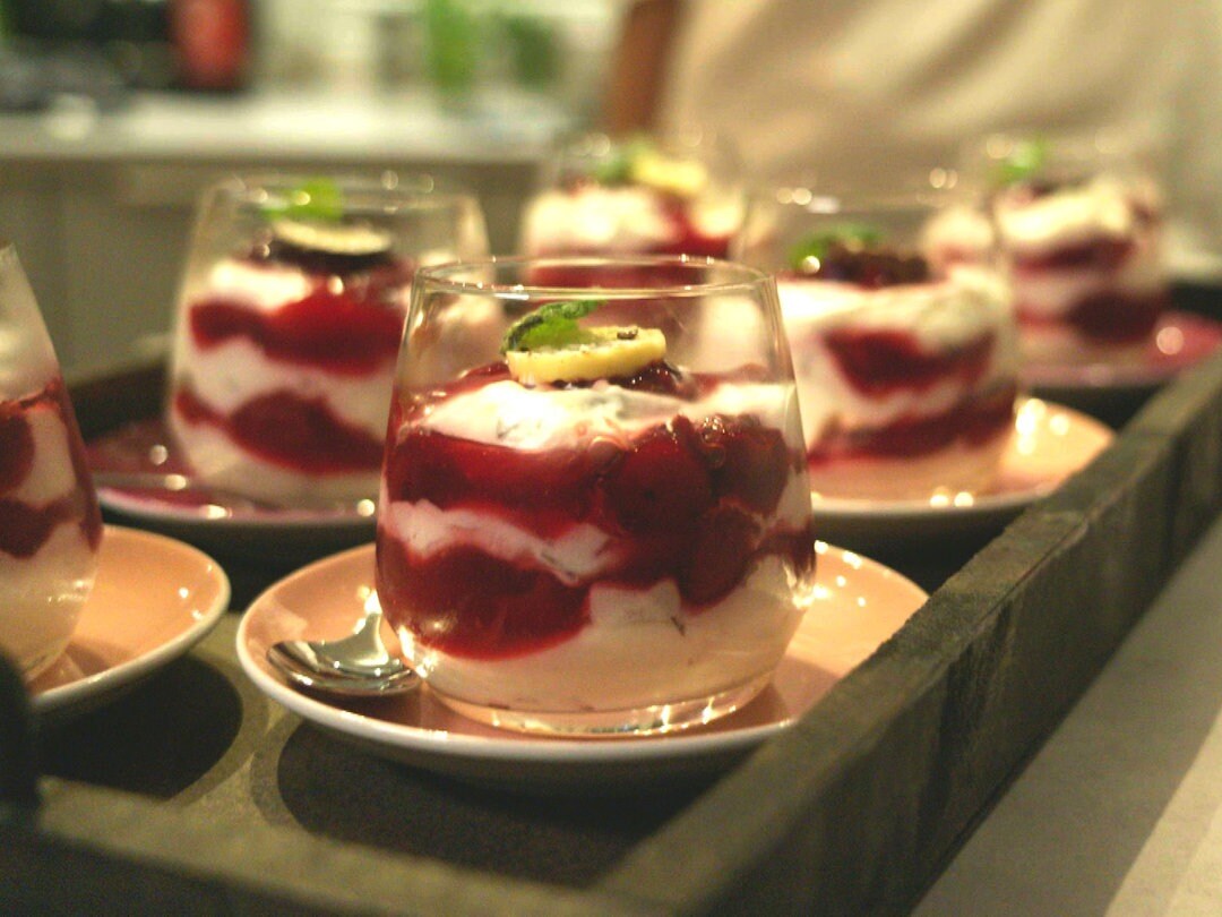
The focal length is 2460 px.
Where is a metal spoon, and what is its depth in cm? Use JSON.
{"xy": [346, 661], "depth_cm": 53.1}
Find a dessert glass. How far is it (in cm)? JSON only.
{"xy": [593, 496], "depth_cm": 49.3}
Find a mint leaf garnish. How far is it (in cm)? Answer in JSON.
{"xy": [551, 325], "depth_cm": 50.5}
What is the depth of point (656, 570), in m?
0.498
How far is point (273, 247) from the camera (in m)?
0.673
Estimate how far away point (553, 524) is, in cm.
49.4
